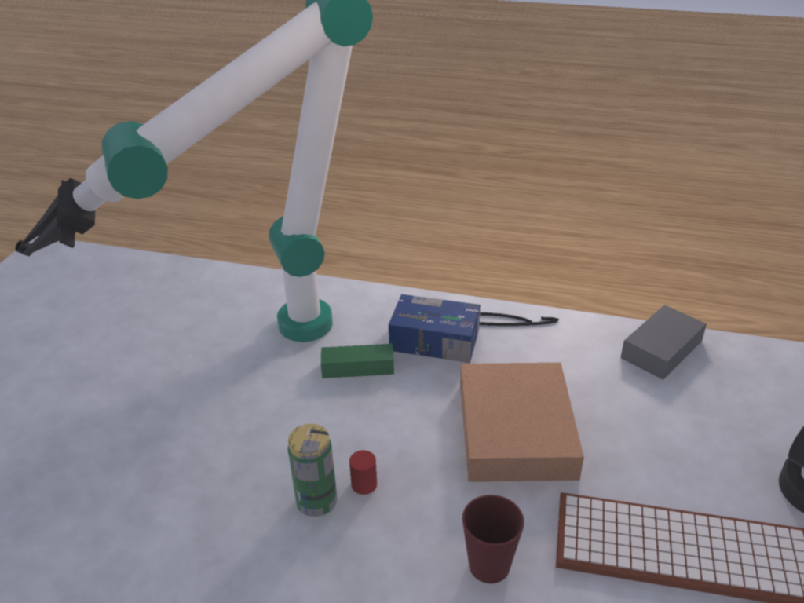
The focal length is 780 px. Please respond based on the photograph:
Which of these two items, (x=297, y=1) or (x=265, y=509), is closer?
(x=265, y=509)

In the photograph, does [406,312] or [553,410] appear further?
[406,312]

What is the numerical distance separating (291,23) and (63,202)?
442mm

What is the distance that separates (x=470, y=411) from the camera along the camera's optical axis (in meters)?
1.30

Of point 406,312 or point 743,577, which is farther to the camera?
point 406,312

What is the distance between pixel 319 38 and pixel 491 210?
1.99m

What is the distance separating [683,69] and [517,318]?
3292 mm

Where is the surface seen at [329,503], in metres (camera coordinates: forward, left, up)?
(1.189, 0.111, -0.308)

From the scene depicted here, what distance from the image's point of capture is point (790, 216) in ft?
10.01

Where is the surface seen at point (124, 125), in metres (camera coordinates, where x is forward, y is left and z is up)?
(1.145, 0.407, 0.259)

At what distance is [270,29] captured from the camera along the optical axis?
497.1cm

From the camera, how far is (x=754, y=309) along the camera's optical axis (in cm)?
258.6

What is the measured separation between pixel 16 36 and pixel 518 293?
400.0cm

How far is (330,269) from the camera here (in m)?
2.82

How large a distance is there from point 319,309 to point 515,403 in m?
0.45

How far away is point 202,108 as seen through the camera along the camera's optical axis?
1.15m

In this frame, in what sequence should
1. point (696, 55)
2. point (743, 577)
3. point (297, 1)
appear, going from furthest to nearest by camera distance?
point (297, 1), point (696, 55), point (743, 577)

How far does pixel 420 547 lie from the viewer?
1.15 meters

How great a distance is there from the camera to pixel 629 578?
3.604ft

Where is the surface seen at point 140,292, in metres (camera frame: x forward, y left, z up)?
(1.676, 0.560, 0.019)

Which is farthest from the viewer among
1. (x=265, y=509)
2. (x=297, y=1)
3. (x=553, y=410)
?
(x=297, y=1)

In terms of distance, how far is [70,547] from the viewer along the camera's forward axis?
3.819 ft

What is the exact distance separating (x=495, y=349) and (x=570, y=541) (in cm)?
45.3
